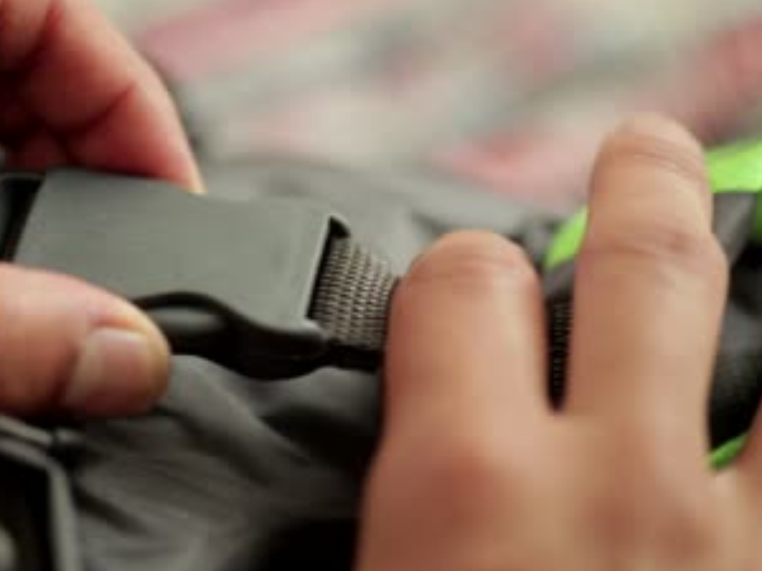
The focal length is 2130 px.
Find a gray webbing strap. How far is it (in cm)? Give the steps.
Pixel: (354, 303)
Edge pixels: (351, 239), (356, 366)
Apparent size = sqrt((356 - 351)**2 + (366 - 239)**2) = 127 px
True size ~ 1.8 cm
Distance from the camera = focal length * true size / apparent size = 2130 * 1.8 / 127 = 30.2 cm
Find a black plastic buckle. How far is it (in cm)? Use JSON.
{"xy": [171, 257], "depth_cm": 30.1}
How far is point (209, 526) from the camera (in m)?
0.286
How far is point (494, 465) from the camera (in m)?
0.262
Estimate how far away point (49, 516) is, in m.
0.273
